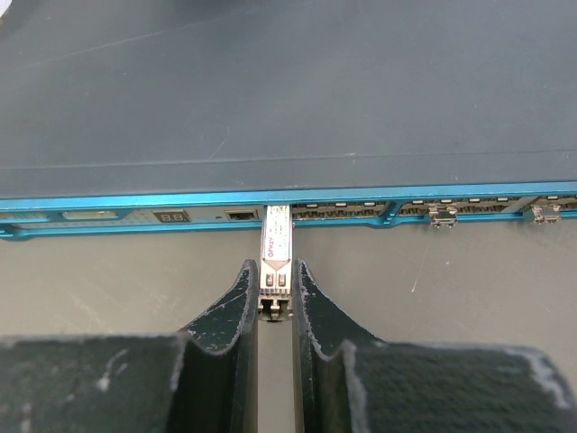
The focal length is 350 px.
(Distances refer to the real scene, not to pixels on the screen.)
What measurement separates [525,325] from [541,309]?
0.041 feet

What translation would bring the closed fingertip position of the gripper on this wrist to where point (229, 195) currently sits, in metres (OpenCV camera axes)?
(-0.023, -0.031, 0.010)

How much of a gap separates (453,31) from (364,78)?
6.3cm

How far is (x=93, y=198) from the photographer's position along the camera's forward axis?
0.521ft

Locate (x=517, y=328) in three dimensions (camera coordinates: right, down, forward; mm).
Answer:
(114, 54, 174)

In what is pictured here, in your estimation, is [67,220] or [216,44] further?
[216,44]

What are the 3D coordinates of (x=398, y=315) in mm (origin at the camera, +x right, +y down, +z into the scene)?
(56, 48, 178)

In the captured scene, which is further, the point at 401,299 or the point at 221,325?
the point at 401,299

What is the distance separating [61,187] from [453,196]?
179 mm

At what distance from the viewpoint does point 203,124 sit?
173 mm

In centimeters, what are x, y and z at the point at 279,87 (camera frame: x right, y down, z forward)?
(-0.4, -6.8, 18.2)

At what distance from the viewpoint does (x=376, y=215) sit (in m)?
0.184

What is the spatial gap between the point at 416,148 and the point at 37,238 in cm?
20.7

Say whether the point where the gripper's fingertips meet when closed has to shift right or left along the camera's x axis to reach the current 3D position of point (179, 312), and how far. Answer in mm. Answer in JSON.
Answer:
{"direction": "left", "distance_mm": 52}

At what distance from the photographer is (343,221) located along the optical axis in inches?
7.43

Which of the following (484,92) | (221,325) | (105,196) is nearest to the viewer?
(221,325)

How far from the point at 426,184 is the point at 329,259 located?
6.2 centimetres

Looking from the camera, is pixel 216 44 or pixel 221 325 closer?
pixel 221 325

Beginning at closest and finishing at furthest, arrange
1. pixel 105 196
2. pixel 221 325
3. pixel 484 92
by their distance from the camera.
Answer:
1. pixel 221 325
2. pixel 105 196
3. pixel 484 92

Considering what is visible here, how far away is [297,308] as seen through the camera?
0.318 ft

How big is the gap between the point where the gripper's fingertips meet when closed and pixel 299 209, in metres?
0.035

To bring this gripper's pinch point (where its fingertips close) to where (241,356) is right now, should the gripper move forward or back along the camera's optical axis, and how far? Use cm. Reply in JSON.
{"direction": "back", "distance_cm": 10.8}

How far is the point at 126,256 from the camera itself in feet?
0.627

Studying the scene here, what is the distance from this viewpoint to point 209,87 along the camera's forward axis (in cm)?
18.2

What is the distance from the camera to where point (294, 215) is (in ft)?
0.587

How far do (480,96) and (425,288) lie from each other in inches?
4.03

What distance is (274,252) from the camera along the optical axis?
14.8cm
